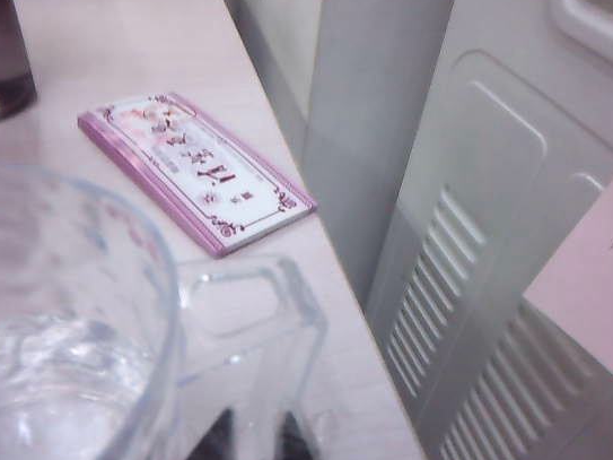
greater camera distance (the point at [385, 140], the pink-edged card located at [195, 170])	the point at [385, 140]
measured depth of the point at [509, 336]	286 millimeters
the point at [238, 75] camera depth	354 millimeters
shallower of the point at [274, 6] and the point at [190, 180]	the point at [190, 180]
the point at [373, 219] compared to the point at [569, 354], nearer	the point at [569, 354]
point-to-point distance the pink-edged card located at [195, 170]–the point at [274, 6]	225 millimeters
